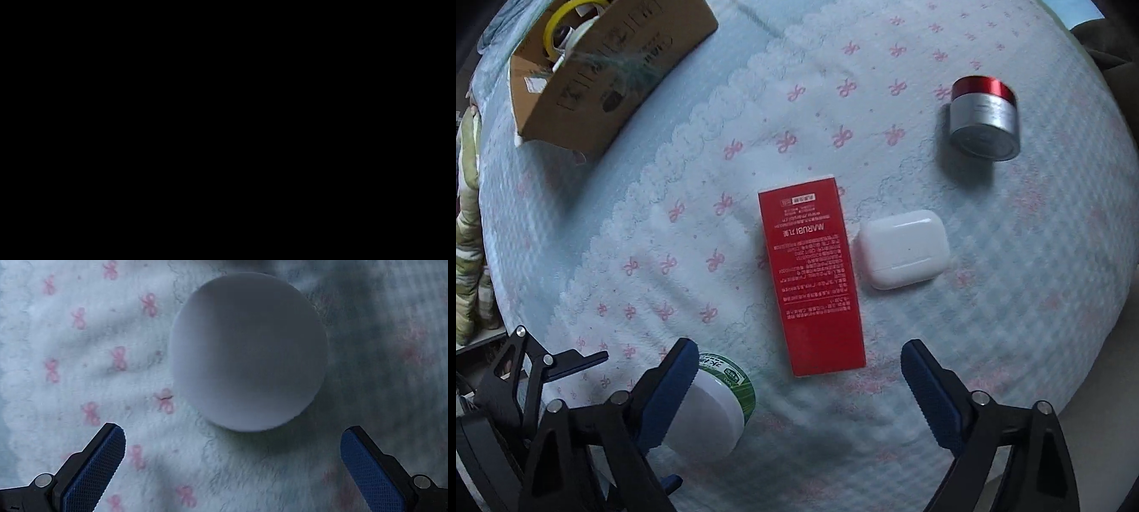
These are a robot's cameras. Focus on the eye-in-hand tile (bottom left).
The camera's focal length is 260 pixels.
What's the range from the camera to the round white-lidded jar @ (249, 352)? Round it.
Approx. 0.10m

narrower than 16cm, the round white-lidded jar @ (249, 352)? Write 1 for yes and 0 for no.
1

